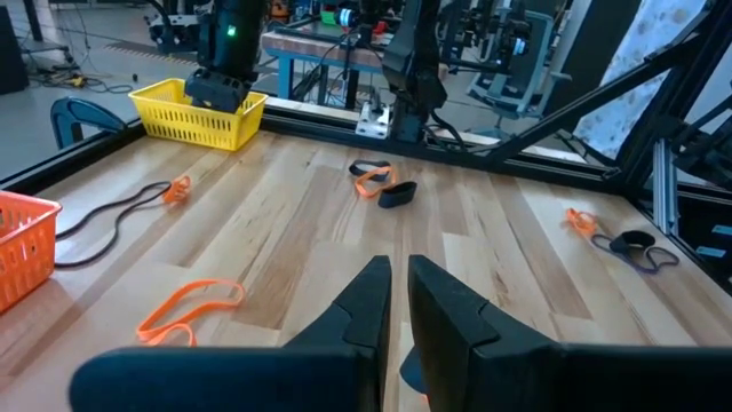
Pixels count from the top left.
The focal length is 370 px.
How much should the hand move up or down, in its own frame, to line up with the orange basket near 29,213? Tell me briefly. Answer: It's 36 millimeters down in the gripper's frame.
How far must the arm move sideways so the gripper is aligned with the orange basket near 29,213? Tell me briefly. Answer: Maybe 250 millimeters to the left.
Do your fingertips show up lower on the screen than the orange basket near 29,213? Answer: Yes.
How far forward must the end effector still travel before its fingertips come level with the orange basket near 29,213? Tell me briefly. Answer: Approximately 144 millimeters.
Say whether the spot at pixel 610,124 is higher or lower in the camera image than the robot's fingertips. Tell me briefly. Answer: In the camera image, the spot at pixel 610,124 appears higher than the robot's fingertips.
